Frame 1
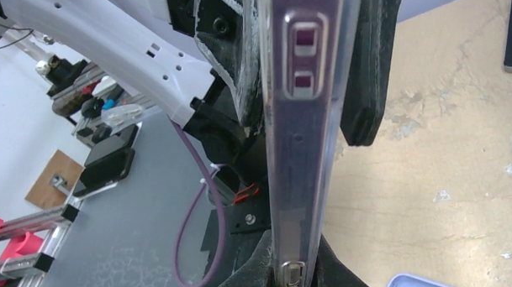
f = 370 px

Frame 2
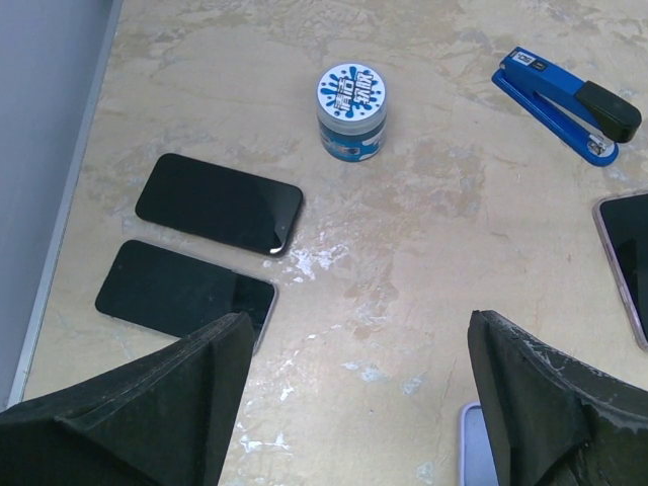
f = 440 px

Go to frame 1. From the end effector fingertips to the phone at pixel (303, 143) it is 9.0 cm.
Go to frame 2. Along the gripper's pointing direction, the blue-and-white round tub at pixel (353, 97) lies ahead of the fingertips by 26.3 cm.
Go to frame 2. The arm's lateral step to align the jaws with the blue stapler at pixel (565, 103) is 18.3 cm right.
